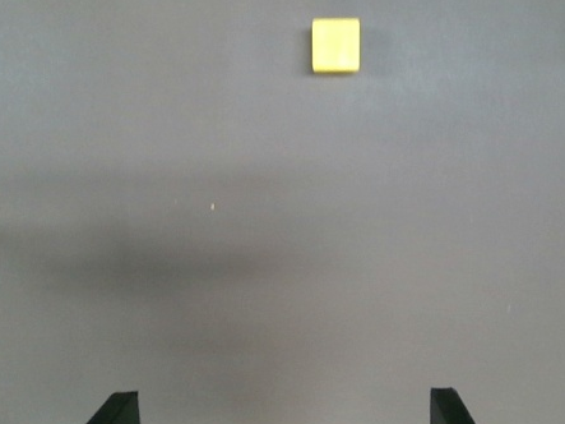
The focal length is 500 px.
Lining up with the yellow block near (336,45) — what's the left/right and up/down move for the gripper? 3.3 cm right / 19.8 cm up.
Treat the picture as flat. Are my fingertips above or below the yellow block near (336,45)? Below.
